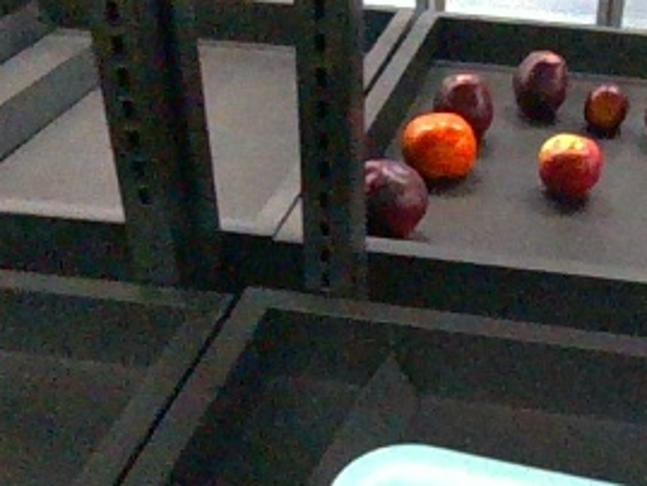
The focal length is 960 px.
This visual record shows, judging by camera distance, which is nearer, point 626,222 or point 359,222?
point 359,222

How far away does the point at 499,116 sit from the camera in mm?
1357

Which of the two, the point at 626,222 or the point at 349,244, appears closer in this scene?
the point at 349,244

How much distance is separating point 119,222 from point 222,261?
10.2cm

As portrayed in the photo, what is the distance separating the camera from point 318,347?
798 mm

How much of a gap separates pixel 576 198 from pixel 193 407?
58.9 cm

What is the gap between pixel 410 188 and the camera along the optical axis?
39.11 inches

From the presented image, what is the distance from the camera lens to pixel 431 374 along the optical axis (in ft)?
2.56

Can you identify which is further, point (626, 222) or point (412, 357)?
point (626, 222)

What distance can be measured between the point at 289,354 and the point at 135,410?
15.1 centimetres

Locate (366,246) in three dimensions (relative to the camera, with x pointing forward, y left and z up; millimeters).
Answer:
(817, -38, -4)

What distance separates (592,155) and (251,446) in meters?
0.57

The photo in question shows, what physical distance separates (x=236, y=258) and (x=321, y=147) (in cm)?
20.1

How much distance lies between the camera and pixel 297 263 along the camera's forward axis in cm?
89.7

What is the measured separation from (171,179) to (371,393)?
240mm

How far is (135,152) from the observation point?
0.80 m

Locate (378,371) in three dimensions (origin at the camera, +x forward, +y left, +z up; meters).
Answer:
(0.765, -0.045, -0.103)

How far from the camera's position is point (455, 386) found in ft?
2.55

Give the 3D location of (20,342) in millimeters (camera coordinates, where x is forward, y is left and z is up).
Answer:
(881, 261, -89)

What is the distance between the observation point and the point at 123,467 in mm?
647

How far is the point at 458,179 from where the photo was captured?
3.814 feet
